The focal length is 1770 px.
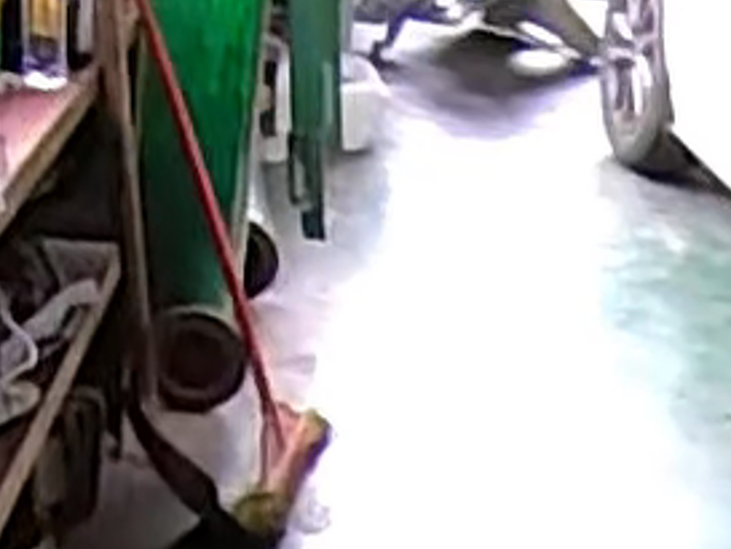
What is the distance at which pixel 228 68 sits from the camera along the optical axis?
284.2cm

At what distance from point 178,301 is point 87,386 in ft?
0.965

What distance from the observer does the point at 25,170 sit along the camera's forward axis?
2057mm

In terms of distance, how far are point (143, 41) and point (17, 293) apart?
0.392 metres

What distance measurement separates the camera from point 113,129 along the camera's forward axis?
8.379ft

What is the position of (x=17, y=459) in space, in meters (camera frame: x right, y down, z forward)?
(-0.402, 0.215, 2.128)

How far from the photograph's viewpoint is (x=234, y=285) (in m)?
2.966

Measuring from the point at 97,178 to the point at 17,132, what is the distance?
0.456 m

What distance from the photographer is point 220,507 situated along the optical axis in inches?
104.91

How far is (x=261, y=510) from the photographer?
8.500 feet

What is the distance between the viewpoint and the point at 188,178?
9.225 ft

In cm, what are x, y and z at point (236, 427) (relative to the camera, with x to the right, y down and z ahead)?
(-20.0, 24.2, 284.8)

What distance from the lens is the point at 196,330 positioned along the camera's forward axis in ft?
9.612

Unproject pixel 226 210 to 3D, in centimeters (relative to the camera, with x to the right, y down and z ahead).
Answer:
(-22.2, -10.4, 290.0)

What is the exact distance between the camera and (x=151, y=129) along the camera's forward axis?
266.9 cm
